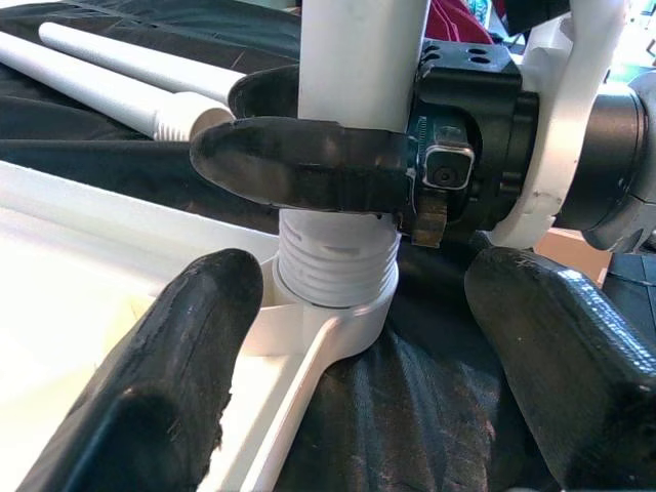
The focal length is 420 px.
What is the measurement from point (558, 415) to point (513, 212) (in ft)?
0.197

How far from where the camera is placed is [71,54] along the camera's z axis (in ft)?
1.499

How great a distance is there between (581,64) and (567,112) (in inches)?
0.40

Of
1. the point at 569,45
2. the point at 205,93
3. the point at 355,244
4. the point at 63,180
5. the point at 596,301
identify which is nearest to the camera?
the point at 596,301

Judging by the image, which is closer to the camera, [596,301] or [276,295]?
[596,301]

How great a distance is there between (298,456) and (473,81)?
0.461ft

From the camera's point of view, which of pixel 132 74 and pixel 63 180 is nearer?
pixel 63 180

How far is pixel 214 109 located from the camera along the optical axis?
0.282m

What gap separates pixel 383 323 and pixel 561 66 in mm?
127

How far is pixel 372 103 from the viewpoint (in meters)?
0.110

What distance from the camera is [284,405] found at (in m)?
0.133

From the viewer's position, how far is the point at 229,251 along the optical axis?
0.093 metres

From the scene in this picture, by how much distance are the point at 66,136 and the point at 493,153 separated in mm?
344

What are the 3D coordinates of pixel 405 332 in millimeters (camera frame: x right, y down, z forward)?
(34, 41, 200)

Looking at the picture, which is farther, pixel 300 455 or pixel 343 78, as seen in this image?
pixel 300 455

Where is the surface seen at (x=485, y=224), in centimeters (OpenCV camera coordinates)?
(4.4, -0.6, 12.0)

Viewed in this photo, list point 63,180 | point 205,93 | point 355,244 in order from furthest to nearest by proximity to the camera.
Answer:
point 205,93 > point 63,180 > point 355,244

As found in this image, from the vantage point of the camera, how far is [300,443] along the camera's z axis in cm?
15.9

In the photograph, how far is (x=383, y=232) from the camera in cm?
14.4

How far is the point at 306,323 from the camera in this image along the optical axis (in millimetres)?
167

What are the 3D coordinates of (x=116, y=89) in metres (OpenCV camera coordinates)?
(-0.177, -0.128, 0.330)

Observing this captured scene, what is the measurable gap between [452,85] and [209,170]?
66mm

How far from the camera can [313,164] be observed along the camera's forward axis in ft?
0.324
